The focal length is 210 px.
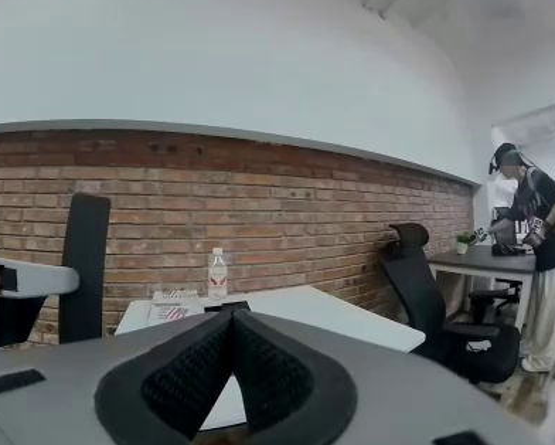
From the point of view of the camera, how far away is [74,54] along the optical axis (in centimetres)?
45.6

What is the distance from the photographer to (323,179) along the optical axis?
1.14 m

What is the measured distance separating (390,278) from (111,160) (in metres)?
1.43

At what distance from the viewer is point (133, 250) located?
2.354 feet

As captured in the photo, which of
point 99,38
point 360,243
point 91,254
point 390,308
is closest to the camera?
point 91,254

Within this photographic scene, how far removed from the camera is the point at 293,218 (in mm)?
1047

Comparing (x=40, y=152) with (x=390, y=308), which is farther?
(x=390, y=308)

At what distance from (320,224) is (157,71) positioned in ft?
3.35

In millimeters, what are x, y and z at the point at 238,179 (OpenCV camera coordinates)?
(-169, -191, 920)

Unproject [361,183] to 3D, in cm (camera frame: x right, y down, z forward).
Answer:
(50.9, -22.6, 127.2)

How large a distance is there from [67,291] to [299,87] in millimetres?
1090

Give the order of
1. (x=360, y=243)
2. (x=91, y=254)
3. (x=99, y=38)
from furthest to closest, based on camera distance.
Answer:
(x=360, y=243) → (x=99, y=38) → (x=91, y=254)

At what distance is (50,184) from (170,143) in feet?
1.78

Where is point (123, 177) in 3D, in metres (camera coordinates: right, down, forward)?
(-0.602, -0.173, 0.696)

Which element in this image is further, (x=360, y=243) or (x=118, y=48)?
(x=360, y=243)

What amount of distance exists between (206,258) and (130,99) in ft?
2.28

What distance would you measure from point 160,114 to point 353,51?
1.23 m

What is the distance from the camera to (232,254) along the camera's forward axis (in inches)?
35.70

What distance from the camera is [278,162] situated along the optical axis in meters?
1.01

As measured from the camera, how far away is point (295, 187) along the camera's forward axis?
1.05m

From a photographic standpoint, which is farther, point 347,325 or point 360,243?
point 360,243

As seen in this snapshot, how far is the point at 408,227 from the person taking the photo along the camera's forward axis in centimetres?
122.0

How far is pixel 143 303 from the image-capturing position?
0.69m
